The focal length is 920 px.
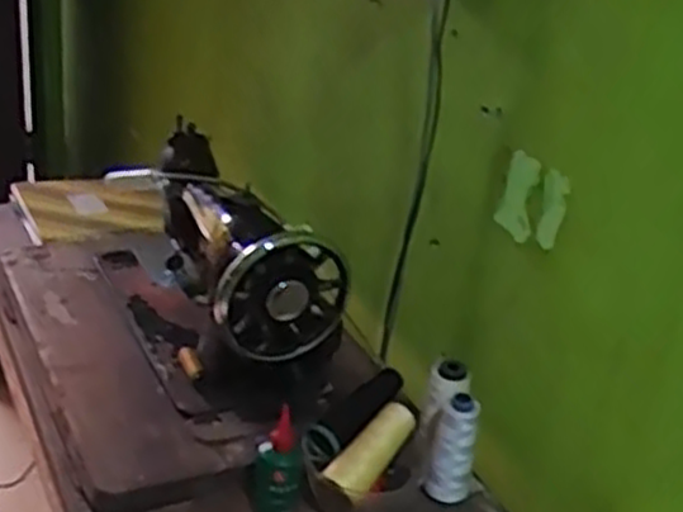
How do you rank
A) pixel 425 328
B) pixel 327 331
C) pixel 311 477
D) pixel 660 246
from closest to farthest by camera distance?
pixel 660 246 → pixel 311 477 → pixel 327 331 → pixel 425 328

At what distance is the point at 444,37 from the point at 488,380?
36.8cm

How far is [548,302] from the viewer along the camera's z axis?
2.969ft

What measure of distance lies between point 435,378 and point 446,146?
0.825ft

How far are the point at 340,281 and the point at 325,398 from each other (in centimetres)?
18.9

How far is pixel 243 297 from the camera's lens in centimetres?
88.9

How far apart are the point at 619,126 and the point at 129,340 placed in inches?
23.39

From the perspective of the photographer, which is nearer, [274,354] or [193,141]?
[274,354]

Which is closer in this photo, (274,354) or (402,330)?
(274,354)

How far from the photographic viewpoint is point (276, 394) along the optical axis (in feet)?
3.295

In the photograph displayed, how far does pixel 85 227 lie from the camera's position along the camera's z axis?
1329 millimetres

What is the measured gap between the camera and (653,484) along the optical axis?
800 millimetres

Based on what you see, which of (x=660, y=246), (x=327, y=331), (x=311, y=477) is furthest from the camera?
(x=327, y=331)

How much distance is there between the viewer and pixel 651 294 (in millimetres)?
791

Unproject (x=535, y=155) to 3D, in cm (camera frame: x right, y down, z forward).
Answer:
(19.0, -9.8, 89.6)

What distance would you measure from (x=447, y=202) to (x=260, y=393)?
294 mm

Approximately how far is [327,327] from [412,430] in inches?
5.32

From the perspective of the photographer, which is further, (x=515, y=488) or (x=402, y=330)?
(x=402, y=330)

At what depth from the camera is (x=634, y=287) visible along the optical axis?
806mm

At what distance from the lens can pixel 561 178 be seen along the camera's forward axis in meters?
0.868

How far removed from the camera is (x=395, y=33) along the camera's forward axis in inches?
45.18

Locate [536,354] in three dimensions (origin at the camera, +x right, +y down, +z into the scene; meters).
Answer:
(0.196, 0.099, 0.919)

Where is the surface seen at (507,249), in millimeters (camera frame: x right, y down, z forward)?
(173, -7, 957)
